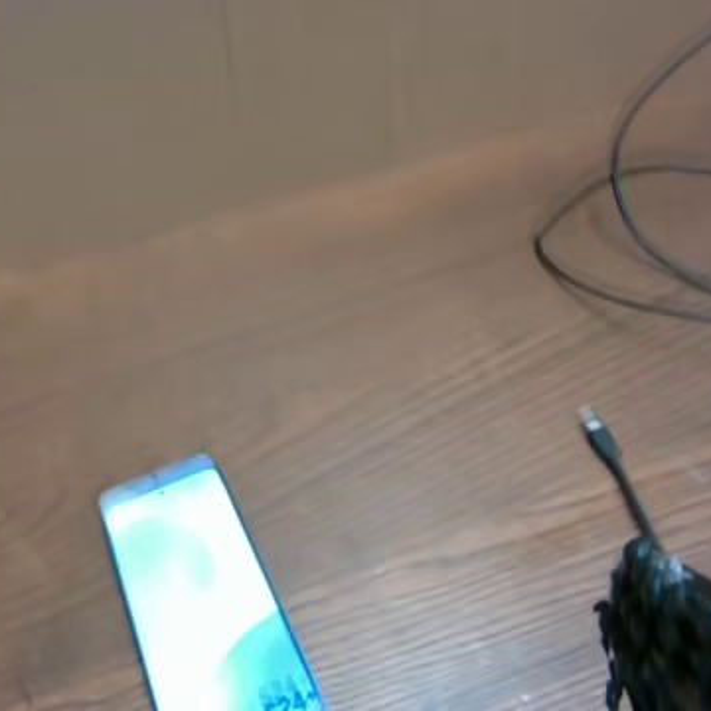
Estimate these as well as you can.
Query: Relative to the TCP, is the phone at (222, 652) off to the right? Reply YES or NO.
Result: NO
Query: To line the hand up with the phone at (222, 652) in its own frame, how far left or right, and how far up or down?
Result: 1.9 centimeters left, 19.8 centimeters down
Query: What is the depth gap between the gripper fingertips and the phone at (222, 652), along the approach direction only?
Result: 14.8 centimeters
